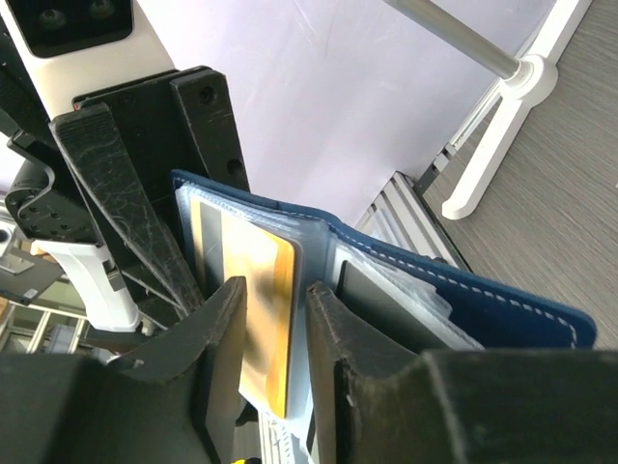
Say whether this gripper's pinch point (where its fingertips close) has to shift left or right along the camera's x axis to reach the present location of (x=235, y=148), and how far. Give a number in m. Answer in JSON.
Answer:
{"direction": "left", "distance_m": 0.019}

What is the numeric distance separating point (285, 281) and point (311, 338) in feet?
0.077

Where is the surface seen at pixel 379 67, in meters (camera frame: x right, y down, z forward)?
(0.102, -0.240, 0.617)

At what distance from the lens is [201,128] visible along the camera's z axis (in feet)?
0.563

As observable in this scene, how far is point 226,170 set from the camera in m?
0.179

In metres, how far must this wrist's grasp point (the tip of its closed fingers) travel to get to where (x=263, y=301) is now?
0.006

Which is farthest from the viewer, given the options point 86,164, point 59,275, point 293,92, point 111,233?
point 59,275

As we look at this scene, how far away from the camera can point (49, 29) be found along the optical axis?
0.498 ft

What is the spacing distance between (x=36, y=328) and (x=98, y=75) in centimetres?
437.7

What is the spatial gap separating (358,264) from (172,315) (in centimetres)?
11.4

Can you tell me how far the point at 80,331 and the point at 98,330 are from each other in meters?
4.009

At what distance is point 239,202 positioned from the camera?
0.472 feet

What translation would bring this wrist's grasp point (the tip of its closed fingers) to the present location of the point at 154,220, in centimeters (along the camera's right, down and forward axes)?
(-4.9, -2.4, 1.4)

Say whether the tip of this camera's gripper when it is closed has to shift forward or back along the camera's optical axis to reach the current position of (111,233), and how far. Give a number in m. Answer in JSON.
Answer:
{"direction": "forward", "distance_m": 0.034}

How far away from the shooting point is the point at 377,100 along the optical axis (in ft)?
2.132

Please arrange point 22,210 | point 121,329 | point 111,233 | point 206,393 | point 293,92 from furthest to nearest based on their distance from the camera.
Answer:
1. point 293,92
2. point 121,329
3. point 22,210
4. point 111,233
5. point 206,393

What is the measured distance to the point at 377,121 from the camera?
26.44 inches

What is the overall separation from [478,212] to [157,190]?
1.520ft

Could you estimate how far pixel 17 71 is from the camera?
0.210 metres

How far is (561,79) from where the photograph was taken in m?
0.498

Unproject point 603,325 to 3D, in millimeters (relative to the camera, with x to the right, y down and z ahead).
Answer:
(258, 82, 379)

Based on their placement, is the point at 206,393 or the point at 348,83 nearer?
the point at 206,393

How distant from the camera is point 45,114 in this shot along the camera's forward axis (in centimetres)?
23.0

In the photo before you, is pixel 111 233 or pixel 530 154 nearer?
pixel 111 233

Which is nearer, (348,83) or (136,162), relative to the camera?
(136,162)

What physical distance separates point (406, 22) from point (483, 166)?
229mm

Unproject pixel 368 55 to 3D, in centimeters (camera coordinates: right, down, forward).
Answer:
(8.4, -25.1, 60.4)
